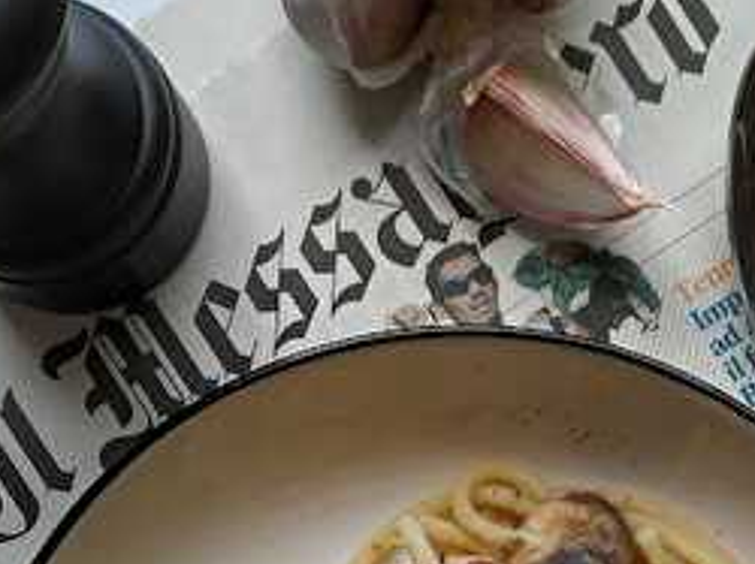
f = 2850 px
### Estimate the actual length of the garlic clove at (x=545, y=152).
around 0.039 m

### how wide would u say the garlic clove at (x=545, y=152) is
around 0.024 m

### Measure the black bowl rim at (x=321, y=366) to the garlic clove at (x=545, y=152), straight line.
around 0.060 m

